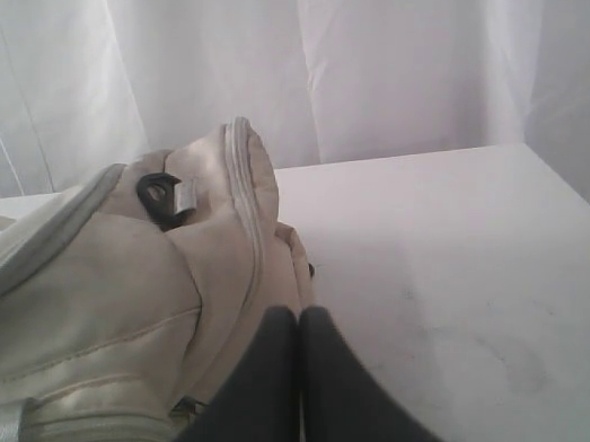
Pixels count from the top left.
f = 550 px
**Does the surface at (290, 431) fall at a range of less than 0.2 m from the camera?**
Yes.

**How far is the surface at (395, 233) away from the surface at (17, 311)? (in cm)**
About 39.8 cm.

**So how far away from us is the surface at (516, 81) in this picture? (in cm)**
About 73.0 cm.

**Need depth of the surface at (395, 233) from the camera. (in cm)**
About 56.8 cm.

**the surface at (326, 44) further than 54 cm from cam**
Yes.

